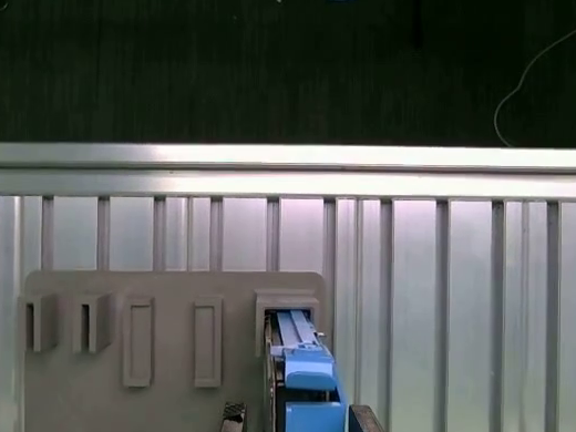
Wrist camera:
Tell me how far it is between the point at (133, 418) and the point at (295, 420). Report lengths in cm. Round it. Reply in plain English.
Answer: Taking depth into account, the point at (133, 418) and the point at (295, 420) are 19 cm apart.
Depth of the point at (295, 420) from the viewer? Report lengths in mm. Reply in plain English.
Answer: The distance from the camera to the point at (295, 420) is 147 mm.
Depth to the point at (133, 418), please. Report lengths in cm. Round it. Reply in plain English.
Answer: The estimated depth of the point at (133, 418) from the camera is 29 cm.
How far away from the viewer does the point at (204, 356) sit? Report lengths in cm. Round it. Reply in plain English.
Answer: In this image, the depth of the point at (204, 356) is roughly 29 cm.
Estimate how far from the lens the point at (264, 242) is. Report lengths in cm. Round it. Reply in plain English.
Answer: The distance between the lens and the point at (264, 242) is 31 cm.
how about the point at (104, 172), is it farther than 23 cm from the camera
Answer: yes
